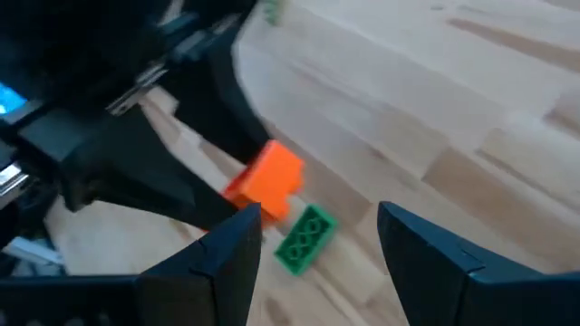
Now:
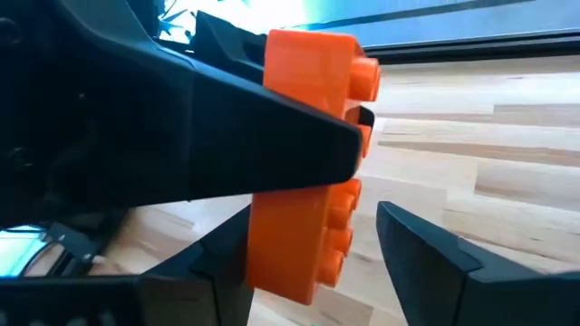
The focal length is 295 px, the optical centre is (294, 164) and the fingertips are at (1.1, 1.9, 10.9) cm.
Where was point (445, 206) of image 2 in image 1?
[499, 126]
